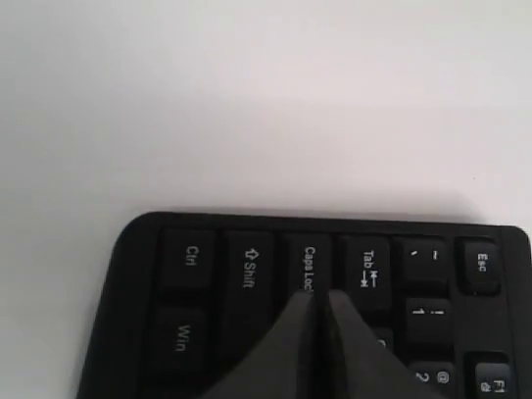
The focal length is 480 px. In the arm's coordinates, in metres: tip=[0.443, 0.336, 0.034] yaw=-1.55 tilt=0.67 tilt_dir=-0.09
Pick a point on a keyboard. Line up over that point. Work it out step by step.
Keyboard: at (199, 284)
Going straight down, the gripper lands at: (301, 356)
Offset right in the picture ≈ -0.034 m
Offset up in the picture ≈ 0.021 m
Picture right, in the arm's axes = (cos(yaw), sin(yaw)) = (cos(-1.55), sin(-1.55)) = (0.021, -1.000)
Picture up, in the arm's axes = (-sin(yaw), cos(yaw)) = (1.000, 0.021)
Move = offset right × picture right + offset up × picture up = -0.034 × (0.021, -1.000) + 0.021 × (1.000, 0.021) = (0.020, 0.034) m
Goal = tip + move = (0.443, 0.336) + (0.020, 0.034) = (0.463, 0.370) m
Length of the move = √(0.020² + 0.034²) = 0.039 m
Already lined up (within 0.02 m)? 0.039 ≥ 0.02, so no
